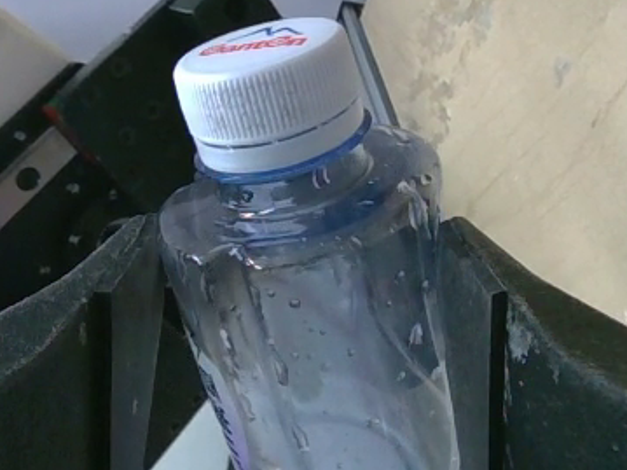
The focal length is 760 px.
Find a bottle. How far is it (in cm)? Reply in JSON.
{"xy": [304, 217], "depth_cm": 12.6}
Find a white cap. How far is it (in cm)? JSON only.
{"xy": [268, 86], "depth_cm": 12.1}
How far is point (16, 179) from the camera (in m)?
0.188
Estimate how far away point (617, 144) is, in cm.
39.4
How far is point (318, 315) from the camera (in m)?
0.127
